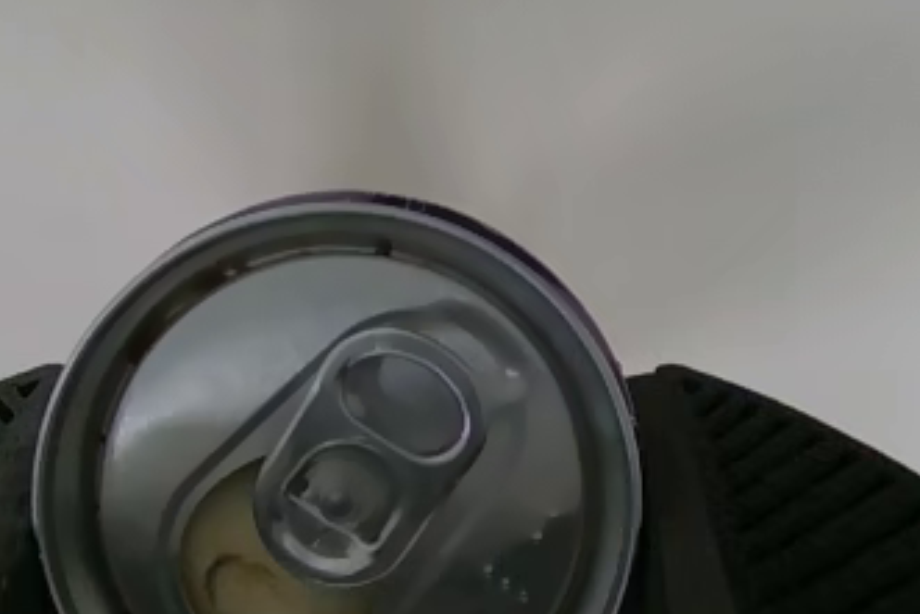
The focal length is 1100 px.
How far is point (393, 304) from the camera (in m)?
0.098
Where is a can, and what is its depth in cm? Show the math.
Location: (337, 493)
Edges: (34, 498), (637, 498)
Span in the image = 637 − 34 = 603 px
Actual span ≈ 5.3 cm
Depth = focal length × actual span / span in the image = 1100 × 5.3 / 603 = 9.7 cm
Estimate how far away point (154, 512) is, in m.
0.097
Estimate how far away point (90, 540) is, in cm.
9.7
